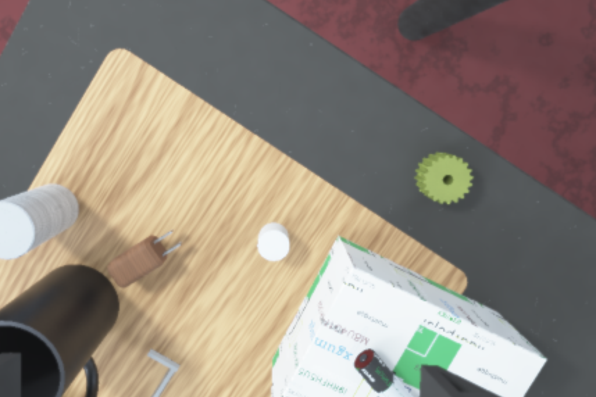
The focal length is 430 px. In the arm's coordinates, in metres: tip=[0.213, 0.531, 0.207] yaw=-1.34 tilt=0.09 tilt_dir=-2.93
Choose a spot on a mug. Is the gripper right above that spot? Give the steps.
Mug: at (65, 325)
Going straight down, the gripper lands at: (262, 174)
Offset right in the picture ≈ -0.134 m
Offset up in the picture ≈ -0.099 m
Picture right, in the arm's axes = (cos(yaw), sin(yaw)) = (cos(-1.34), sin(-1.34)) = (0.229, -0.973)
Picture up, in the arm's axes = (-sin(yaw), cos(yaw)) = (0.973, 0.229)
Move = offset right · picture right + offset up · picture up = -0.134 · (0.229, -0.973) + (-0.099) · (0.973, 0.229) = (-0.127, 0.108) m
Target = tip + move = (0.213, 0.531) + (-0.127, 0.108) = (0.086, 0.639) m
Distance to move = √((-0.127)² + 0.108²) = 0.167 m
Lined up (within 0.02 m)? 0.167 ≥ 0.02, so no
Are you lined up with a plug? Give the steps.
Plug: at (139, 260)
Going straight down, the gripper lands at: (262, 174)
Offset right in the picture ≈ -0.097 m
Offset up in the picture ≈ -0.070 m
Picture right, in the arm's axes = (cos(yaw), sin(yaw)) = (cos(-1.34), sin(-1.34)) = (0.229, -0.973)
Picture up, in the arm's axes = (-sin(yaw), cos(yaw)) = (0.973, 0.229)
Move = offset right · picture right + offset up · picture up = -0.097 · (0.229, -0.973) + (-0.070) · (0.973, 0.229) = (-0.090, 0.078) m
Target = tip + move = (0.213, 0.531) + (-0.090, 0.078) = (0.123, 0.609) m
Distance to move = √((-0.090)² + 0.078²) = 0.119 m
Lined up (within 0.02 m)? 0.119 ≥ 0.02, so no
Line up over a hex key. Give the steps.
Hex key: at (159, 389)
Going straight down, the gripper lands at: (262, 174)
Offset right in the picture ≈ -0.089 m
Offset up in the picture ≈ -0.199 m
Picture right, in the arm's axes = (cos(yaw), sin(yaw)) = (cos(-1.34), sin(-1.34)) = (0.229, -0.973)
Picture up, in the arm's axes = (-sin(yaw), cos(yaw)) = (0.973, 0.229)
Move = offset right · picture right + offset up · picture up = -0.089 · (0.229, -0.973) + (-0.199) · (0.973, 0.229) = (-0.214, 0.041) m
Target = tip + move = (0.213, 0.531) + (-0.214, 0.041) = (-0.001, 0.572) m
Distance to move = √((-0.214)² + 0.041²) = 0.218 m
Already lined up (within 0.02 m)? 0.218 ≥ 0.02, so no
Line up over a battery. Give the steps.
Battery: at (388, 389)
Going straight down, the gripper lands at: (262, 174)
Offset right in the picture ≈ 0.092 m
Offset up in the picture ≈ -0.133 m
Picture right, in the arm's axes = (cos(yaw), sin(yaw)) = (cos(-1.34), sin(-1.34)) = (0.229, -0.973)
Picture up, in the arm's axes = (-sin(yaw), cos(yaw)) = (0.973, 0.229)
Move = offset right · picture right + offset up · picture up = 0.092 · (0.229, -0.973) + (-0.133) · (0.973, 0.229) = (-0.108, -0.120) m
Target = tip + move = (0.213, 0.531) + (-0.108, -0.120) = (0.105, 0.411) m
Distance to move = √((-0.108)² + (-0.120)²) = 0.161 m
Already lined up (within 0.02 m)? 0.161 ≥ 0.02, so no
